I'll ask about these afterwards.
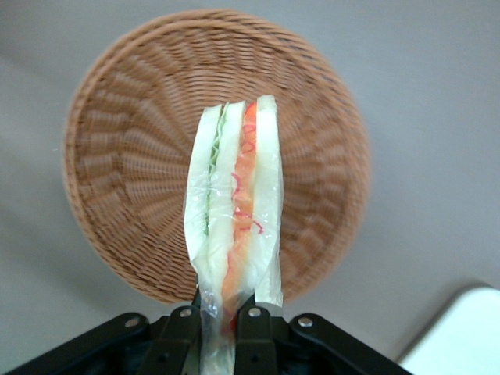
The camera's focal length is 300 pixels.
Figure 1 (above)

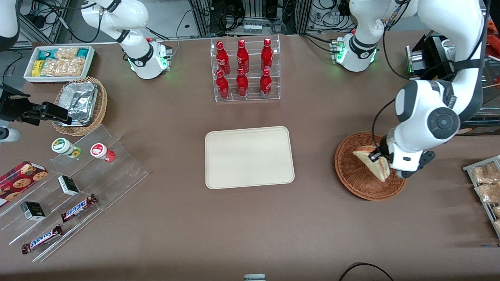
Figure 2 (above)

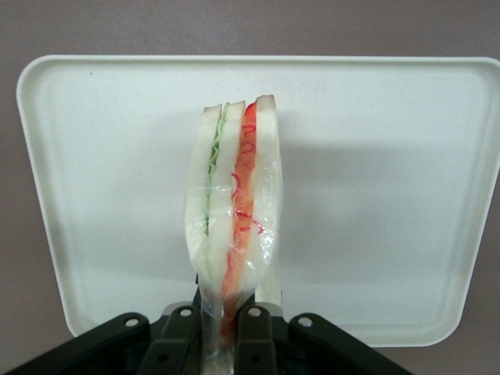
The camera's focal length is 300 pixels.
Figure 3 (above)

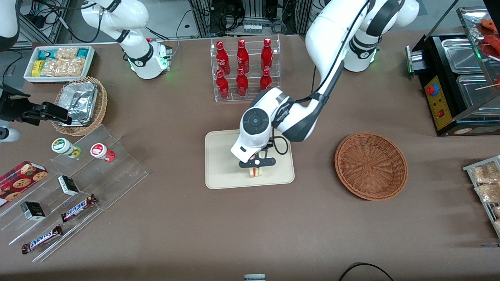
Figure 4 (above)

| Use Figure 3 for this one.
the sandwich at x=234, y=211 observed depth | 14 cm |
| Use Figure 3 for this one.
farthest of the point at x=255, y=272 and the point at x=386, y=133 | The point at x=386, y=133 |
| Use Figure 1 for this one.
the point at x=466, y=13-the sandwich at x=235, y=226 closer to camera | The sandwich at x=235, y=226 |
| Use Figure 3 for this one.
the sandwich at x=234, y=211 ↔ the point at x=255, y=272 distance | 3 cm |
